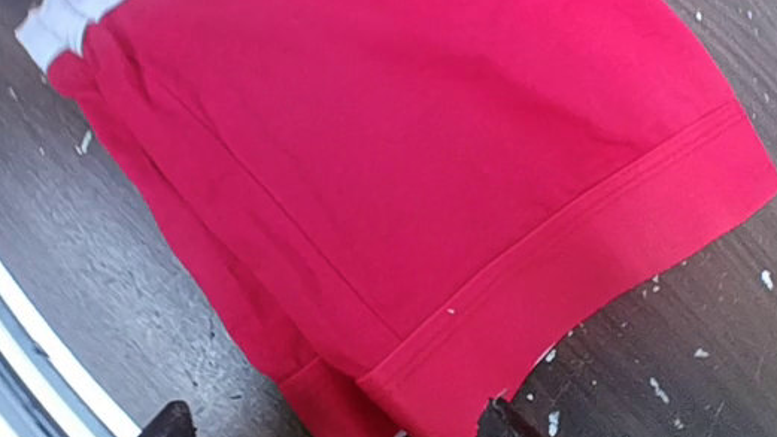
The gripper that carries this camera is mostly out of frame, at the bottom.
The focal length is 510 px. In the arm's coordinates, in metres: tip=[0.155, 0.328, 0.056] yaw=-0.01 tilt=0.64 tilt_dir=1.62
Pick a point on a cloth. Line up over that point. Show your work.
Cloth: at (406, 117)
Going straight down, the gripper lands at: (341, 395)
Gap right in the picture ≈ 0.019 m
Gap up in the picture ≈ 0.076 m
Picture right, in the arm's axes = (cos(yaw), sin(yaw)) = (cos(-0.01), sin(-0.01)) = (1.000, -0.010)
Picture up, in the arm's axes = (-sin(yaw), cos(yaw)) = (0.010, 1.000)
Move = gap right × picture right + gap up × picture up = 0.019 × (1.000, -0.010) + 0.076 × (0.010, 1.000) = (0.020, 0.076) m
Target = tip + move = (0.155, 0.328) + (0.020, 0.076) = (0.175, 0.404) m
Length of the move = √(0.020² + 0.076²) = 0.079 m
Lined up already (within 0.02 m)? 0.079 ≥ 0.02, so no
